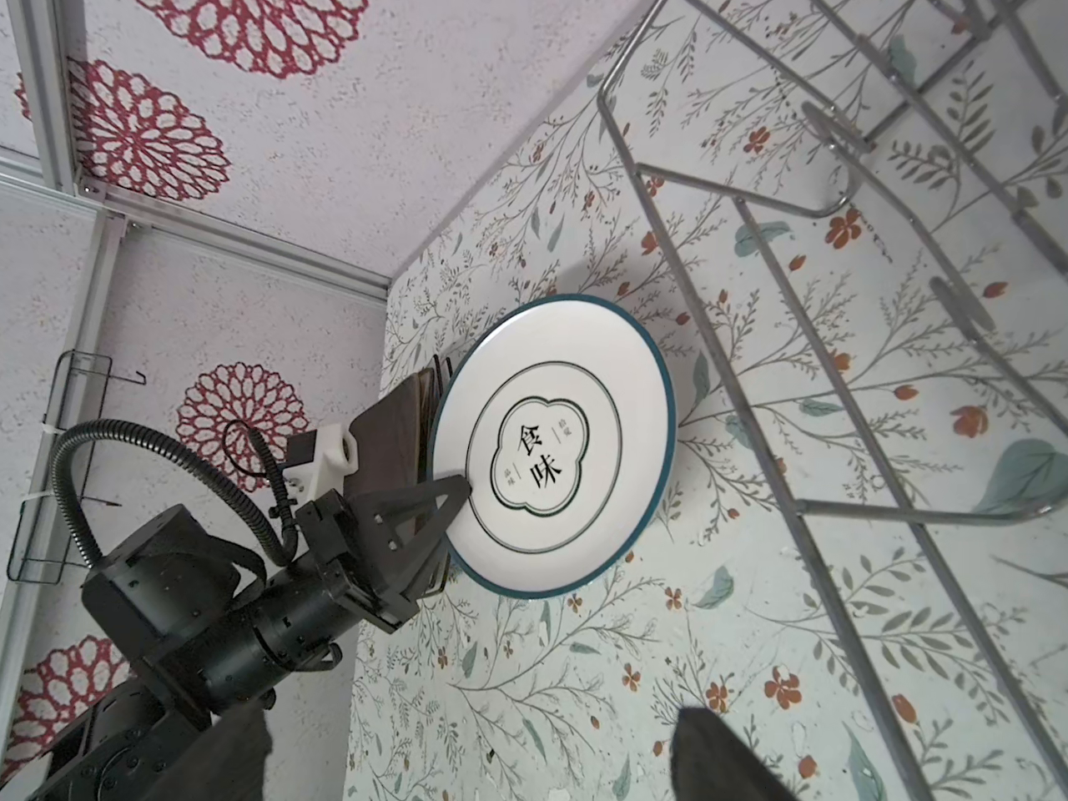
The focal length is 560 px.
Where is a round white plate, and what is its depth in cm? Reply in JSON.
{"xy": [557, 419], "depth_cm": 35.9}
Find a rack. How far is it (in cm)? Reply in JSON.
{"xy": [986, 12], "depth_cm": 22.9}
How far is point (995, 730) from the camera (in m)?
0.19
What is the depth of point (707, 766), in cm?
8.2
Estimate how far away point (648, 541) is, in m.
0.33
